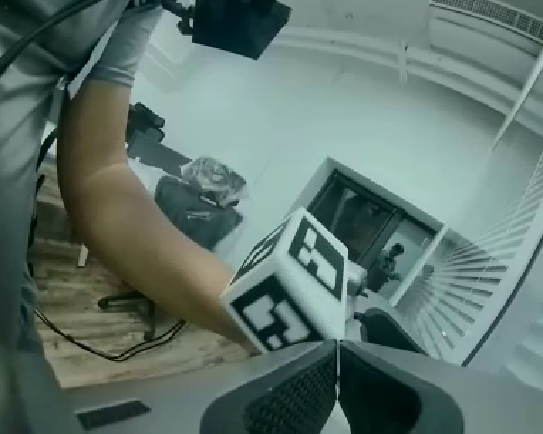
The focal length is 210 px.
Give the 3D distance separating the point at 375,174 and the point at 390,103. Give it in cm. 78.3 cm
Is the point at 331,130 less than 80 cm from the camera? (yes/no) no
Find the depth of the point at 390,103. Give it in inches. 69.3 in
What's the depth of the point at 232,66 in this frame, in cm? 331.6 cm
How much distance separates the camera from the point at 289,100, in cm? 247.8 cm
